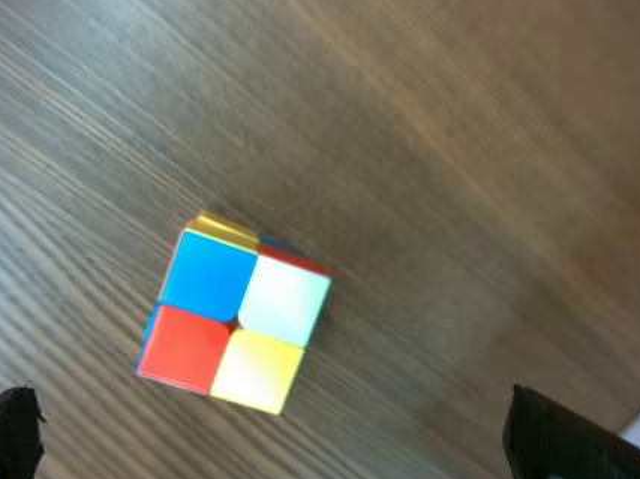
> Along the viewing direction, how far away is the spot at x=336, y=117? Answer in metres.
0.199 metres
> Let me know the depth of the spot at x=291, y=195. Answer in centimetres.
19.9 centimetres
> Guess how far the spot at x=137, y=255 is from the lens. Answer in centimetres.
19.1 centimetres
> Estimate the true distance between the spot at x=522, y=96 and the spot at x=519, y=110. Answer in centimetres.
0.6 centimetres
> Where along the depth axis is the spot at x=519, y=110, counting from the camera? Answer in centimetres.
21.3 centimetres
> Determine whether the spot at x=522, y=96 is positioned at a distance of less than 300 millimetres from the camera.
Yep
